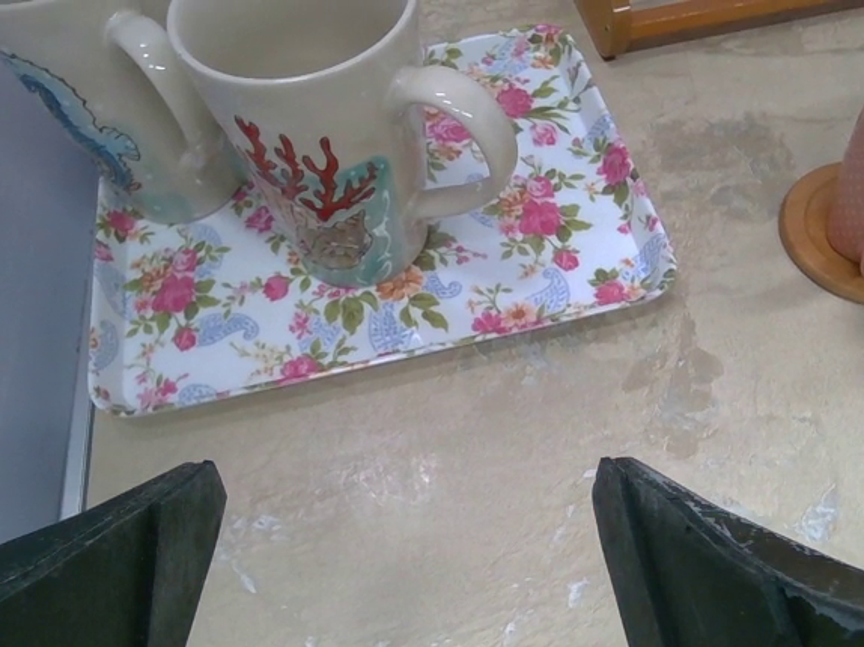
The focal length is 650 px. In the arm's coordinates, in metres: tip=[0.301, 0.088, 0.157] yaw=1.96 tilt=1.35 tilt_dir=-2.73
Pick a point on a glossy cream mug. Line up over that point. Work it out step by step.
Glossy cream mug: pixel (315, 83)
Going straight down, the gripper lands at: (458, 593)
Offset right in the picture ≈ -0.034 m
Offset up in the picture ≈ 0.138 m
Picture right, in the arm's axes = (cos(yaw), sin(yaw)) = (cos(1.96), sin(1.96)) = (-0.379, 0.925)
Picture up, in the arm's axes = (-sin(yaw), cos(yaw)) = (-0.925, -0.379)
Move = offset right × picture right + offset up × picture up = -0.034 × (-0.379, 0.925) + 0.138 × (-0.925, -0.379) = (-0.115, -0.084) m
New position = tip + move = (0.301, 0.088) + (-0.115, -0.084) = (0.186, 0.004) m
Distance to move = √((-0.115)² + (-0.084)²) = 0.142 m
Lined up already (within 0.02 m)? 0.142 ≥ 0.02, so no
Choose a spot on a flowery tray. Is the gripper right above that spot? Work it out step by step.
Flowery tray: pixel (219, 327)
Going straight down, the gripper lands at: (458, 593)
Offset right in the picture ≈ -0.122 m
Offset up in the picture ≈ 0.134 m
Picture right, in the arm's axes = (cos(yaw), sin(yaw)) = (cos(1.96), sin(1.96)) = (-0.379, 0.925)
Picture up, in the arm's axes = (-sin(yaw), cos(yaw)) = (-0.925, -0.379)
Move = offset right × picture right + offset up × picture up = -0.122 × (-0.379, 0.925) + 0.134 × (-0.925, -0.379) = (-0.078, -0.164) m
New position = tip + move = (0.301, 0.088) + (-0.078, -0.164) = (0.223, -0.076) m
Distance to move = √((-0.078)² + (-0.164)²) = 0.182 m
Lined up (within 0.02 m)? 0.182 ≥ 0.02, so no
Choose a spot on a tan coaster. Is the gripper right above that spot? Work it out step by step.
Tan coaster: pixel (830, 270)
Going straight down, the gripper lands at: (458, 593)
Offset right in the picture ≈ 0.189 m
Offset up in the picture ≈ 0.147 m
Picture right, in the arm's axes = (cos(yaw), sin(yaw)) = (cos(1.96), sin(1.96)) = (-0.379, 0.925)
Picture up, in the arm's axes = (-sin(yaw), cos(yaw)) = (-0.925, -0.379)
Move = offset right × picture right + offset up × picture up = 0.189 × (-0.379, 0.925) + 0.147 × (-0.925, -0.379) = (-0.208, 0.119) m
New position = tip + move = (0.301, 0.088) + (-0.208, 0.119) = (0.093, 0.207) m
Distance to move = √((-0.208)² + 0.119²) = 0.240 m
Lined up (within 0.02 m)? 0.240 ≥ 0.02, so no
